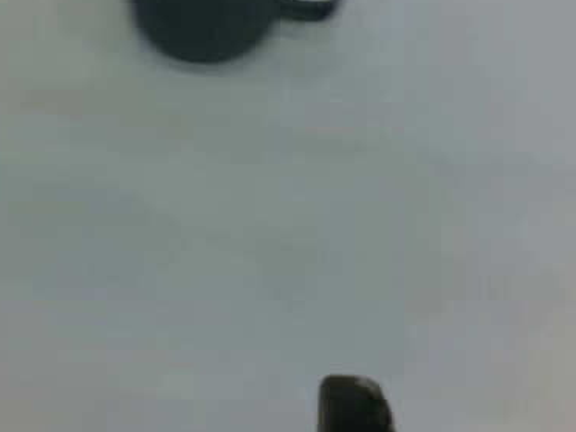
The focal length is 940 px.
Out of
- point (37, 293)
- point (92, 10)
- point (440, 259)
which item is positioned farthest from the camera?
point (92, 10)

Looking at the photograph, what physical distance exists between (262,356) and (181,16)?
0.197 m

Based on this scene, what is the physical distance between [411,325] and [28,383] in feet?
0.655

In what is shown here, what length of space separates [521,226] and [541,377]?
3.39 inches

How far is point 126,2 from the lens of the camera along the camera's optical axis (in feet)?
1.898

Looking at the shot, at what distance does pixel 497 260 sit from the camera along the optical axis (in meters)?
0.533

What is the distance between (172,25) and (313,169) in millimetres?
117

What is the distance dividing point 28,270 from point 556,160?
30.9 cm

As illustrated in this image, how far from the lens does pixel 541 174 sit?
22.14 inches

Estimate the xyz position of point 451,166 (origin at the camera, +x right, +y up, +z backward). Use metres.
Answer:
(0.094, 0.029, -0.557)

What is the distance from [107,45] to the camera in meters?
0.562

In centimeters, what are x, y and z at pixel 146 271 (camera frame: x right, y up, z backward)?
(-7.5, -3.0, -49.9)

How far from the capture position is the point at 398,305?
51.2 cm

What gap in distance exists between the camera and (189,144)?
53.9 centimetres

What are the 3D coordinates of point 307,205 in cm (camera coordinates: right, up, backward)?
(1.1, 0.6, -53.2)

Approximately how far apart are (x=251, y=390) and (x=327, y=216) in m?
0.110

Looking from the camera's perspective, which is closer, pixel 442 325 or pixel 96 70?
pixel 442 325

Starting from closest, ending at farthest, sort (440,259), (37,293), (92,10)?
(37,293)
(440,259)
(92,10)

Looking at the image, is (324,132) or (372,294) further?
(324,132)

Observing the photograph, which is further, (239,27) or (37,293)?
(239,27)

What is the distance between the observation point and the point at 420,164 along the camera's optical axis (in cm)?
55.4

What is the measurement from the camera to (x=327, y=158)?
1.796 feet

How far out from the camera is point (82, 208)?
51.1 cm
